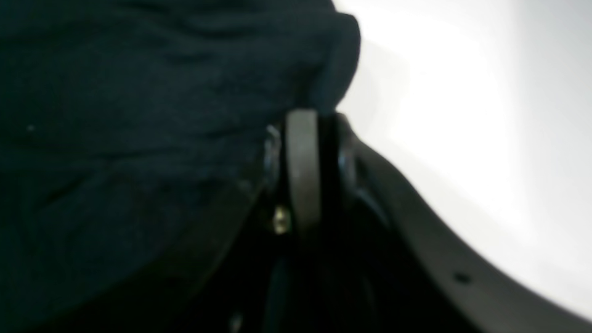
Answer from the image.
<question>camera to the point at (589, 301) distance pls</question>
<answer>4.0 in</answer>
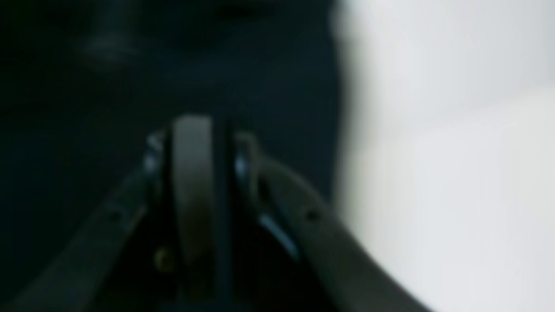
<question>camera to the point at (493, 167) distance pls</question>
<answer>9.4 in</answer>
